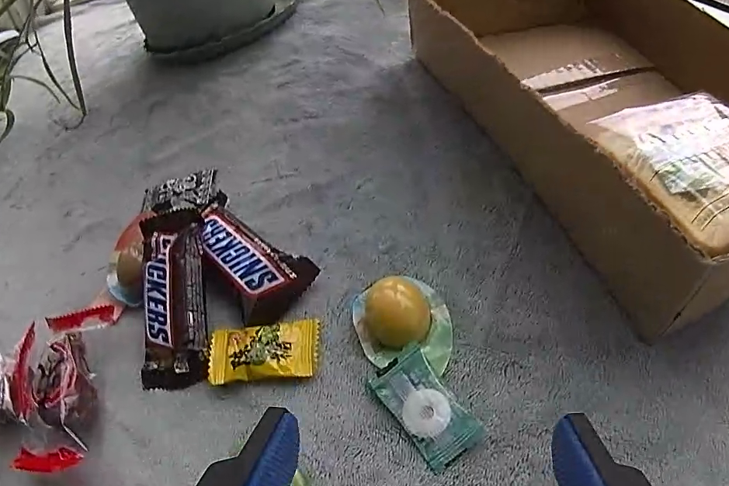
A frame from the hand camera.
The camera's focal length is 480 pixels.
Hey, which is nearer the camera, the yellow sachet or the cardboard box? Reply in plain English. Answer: Depth-wise, of the yellow sachet and the cardboard box, the nearer is the yellow sachet.
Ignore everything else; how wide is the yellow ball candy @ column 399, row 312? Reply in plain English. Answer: The real width of the yellow ball candy @ column 399, row 312 is roughly 1 in.
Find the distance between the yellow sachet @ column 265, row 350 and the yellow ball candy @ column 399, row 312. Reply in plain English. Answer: The direct distance between the yellow sachet @ column 265, row 350 and the yellow ball candy @ column 399, row 312 works out to 2 in.
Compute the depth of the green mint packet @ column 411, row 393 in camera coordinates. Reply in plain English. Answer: From where the picture was taken, the green mint packet @ column 411, row 393 is about 7 in away.
